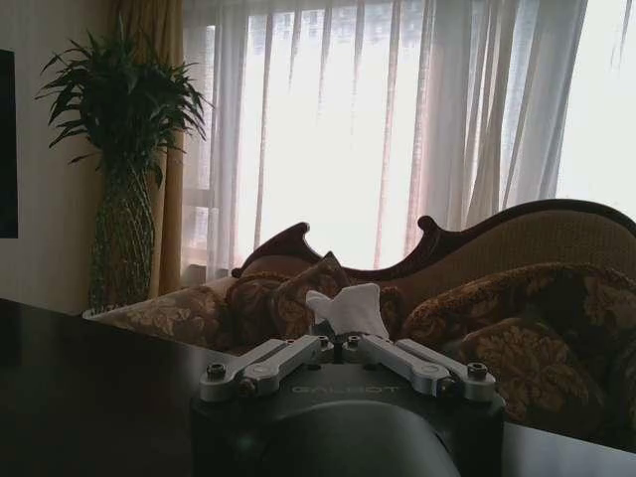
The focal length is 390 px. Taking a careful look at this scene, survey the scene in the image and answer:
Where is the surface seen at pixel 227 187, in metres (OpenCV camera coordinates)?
(-0.570, -0.353, 2.572)

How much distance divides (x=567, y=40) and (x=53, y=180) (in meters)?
2.98

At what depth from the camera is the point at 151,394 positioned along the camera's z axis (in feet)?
1.30

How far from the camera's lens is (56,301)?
8.202ft

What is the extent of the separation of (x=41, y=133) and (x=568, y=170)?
2942mm

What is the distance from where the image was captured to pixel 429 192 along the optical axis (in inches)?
83.95

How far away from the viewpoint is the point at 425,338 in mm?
1290

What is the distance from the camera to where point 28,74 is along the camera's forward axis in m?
2.20

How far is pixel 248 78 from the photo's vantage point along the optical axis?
8.072 ft

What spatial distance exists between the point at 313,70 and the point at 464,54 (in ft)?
2.77

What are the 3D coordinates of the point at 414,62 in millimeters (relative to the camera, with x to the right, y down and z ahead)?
(555, -976, 2110)

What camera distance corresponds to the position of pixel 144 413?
0.36 meters

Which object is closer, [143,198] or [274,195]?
[143,198]

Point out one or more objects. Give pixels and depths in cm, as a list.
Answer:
- sofa [516, 299]: 123.2 cm

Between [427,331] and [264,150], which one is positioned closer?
[427,331]

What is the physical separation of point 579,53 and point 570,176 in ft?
1.95

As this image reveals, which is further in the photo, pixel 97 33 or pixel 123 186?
pixel 97 33

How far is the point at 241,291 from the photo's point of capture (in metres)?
1.56
